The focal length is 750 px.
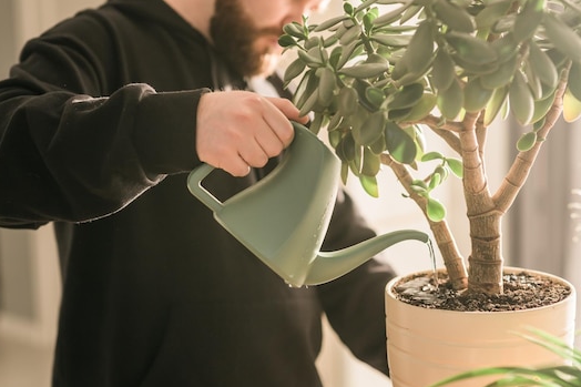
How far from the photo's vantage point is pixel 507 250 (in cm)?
230

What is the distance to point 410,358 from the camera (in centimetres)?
79

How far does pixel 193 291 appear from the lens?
4.26ft

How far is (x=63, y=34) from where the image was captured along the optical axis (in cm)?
125

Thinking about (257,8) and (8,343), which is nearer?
(257,8)

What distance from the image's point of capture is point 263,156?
77 cm

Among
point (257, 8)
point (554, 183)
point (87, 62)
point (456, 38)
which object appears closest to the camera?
point (456, 38)

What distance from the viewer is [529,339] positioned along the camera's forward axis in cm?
72

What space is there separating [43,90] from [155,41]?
0.35 metres

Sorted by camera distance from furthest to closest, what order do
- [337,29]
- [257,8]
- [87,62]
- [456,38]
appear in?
[257,8], [87,62], [337,29], [456,38]

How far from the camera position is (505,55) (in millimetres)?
662

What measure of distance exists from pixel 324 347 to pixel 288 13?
1.07 meters

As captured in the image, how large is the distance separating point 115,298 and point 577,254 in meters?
1.42

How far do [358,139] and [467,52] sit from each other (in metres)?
0.14

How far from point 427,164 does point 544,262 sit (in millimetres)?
466

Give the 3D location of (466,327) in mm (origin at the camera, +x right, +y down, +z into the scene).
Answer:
(177, 135, 751)

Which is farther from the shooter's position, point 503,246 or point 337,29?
point 503,246

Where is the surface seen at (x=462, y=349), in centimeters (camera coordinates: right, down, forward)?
(17, 16, 76)

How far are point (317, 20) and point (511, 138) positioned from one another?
69 cm

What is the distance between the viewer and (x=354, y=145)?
2.58 feet

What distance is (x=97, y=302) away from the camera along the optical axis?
1292 mm

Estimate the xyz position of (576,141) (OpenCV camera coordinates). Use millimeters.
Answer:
(803, -147, 2087)
